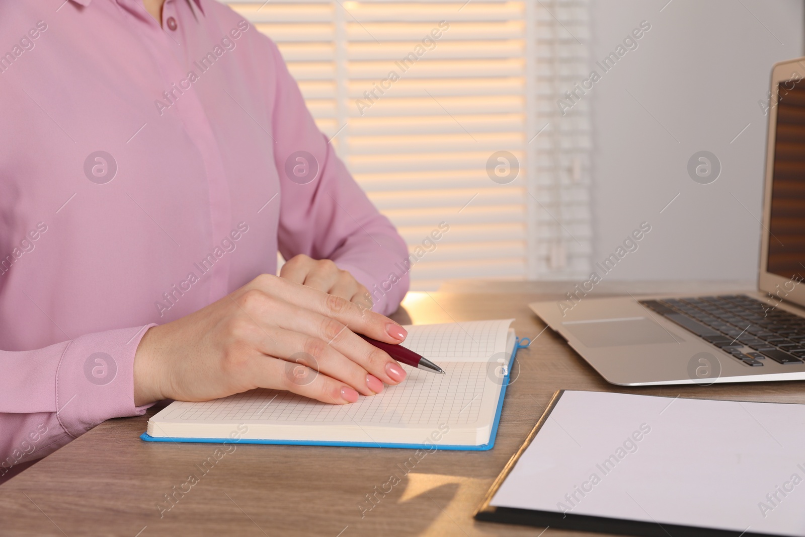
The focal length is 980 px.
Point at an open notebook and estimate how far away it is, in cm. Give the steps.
Pixel: (373, 415)
Opposite edges: (144, 438), (508, 377)
Size in pixels = sqrt((508 - 144)^2 + (438 - 377)^2) = 369 px
Actual size ≈ 21.2 cm
Distance = focal length * actual size / size in pixels = 980 * 21.2 / 369 = 56.3 cm
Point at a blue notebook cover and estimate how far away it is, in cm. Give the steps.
Pixel: (372, 444)
Opposite edges: (140, 437), (501, 411)
Size in pixels = sqrt((501 - 140)^2 + (437 - 411)^2) = 362 px
Actual size ≈ 20.2 cm
Distance = focal length * actual size / size in pixels = 980 * 20.2 / 362 = 54.7 cm
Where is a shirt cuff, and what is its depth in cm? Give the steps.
Pixel: (97, 379)
Opposite edges: (68, 433), (126, 328)
Size in pixels = sqrt((126 - 68)^2 + (433 - 328)^2) = 120 px
Actual size ≈ 7.1 cm
Distance = focal length * actual size / size in pixels = 980 * 7.1 / 120 = 58.0 cm
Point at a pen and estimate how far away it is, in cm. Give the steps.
Pixel: (406, 356)
Opposite edges: (358, 335), (446, 374)
Size in pixels = sqrt((446 - 358)^2 + (374 - 335)^2) = 96 px
Actual size ≈ 5.9 cm
Distance = focal length * actual size / size in pixels = 980 * 5.9 / 96 = 60.2 cm
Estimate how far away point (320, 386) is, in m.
0.574
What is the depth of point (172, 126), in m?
0.768
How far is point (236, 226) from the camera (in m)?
0.822
